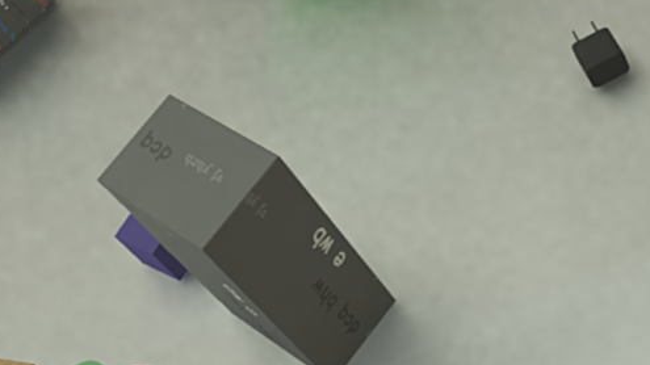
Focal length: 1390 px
Between the spot at pixel x=230, y=218 and the charger at x=600, y=57, how much farther out is the latter?
Along the optical axis, the charger at x=600, y=57 is offset behind the spot at pixel x=230, y=218 by 13.6cm.
Which one's further back, the spot at pixel x=297, y=221 or the spot at pixel x=32, y=255?
Of the spot at pixel x=297, y=221 and the spot at pixel x=32, y=255, the one farther from the camera is the spot at pixel x=32, y=255.
Which is further into the scene, the spot at pixel x=303, y=201 or the spot at pixel x=206, y=297?
When the spot at pixel x=303, y=201 and the spot at pixel x=206, y=297 are compared by camera distance, the farther is the spot at pixel x=206, y=297.
How far into the scene is the spot at pixel x=514, y=202, counting from the camera?
The distance from the camera to the spot at pixel x=514, y=202 comes out to 83.3cm.
Tell me how far into the scene the spot at pixel x=315, y=175 sits, measured from the camera.
The depth of the spot at pixel x=315, y=175 is 90.9cm.
Any idea how far the charger at x=600, y=57 is from the spot at pixel x=315, y=175?
Measured point to point, the charger at x=600, y=57 and the spot at pixel x=315, y=175 are 19.9cm apart.
